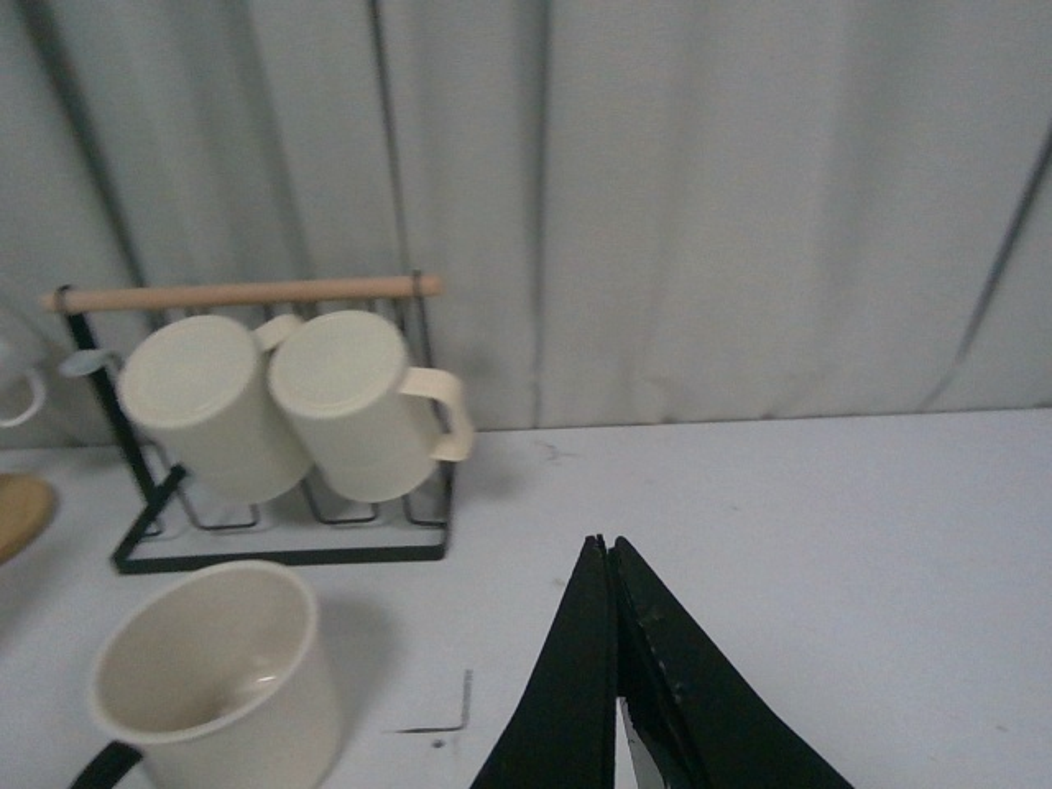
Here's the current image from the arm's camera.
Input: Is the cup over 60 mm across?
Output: yes
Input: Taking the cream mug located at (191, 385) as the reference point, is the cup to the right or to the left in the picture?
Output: right
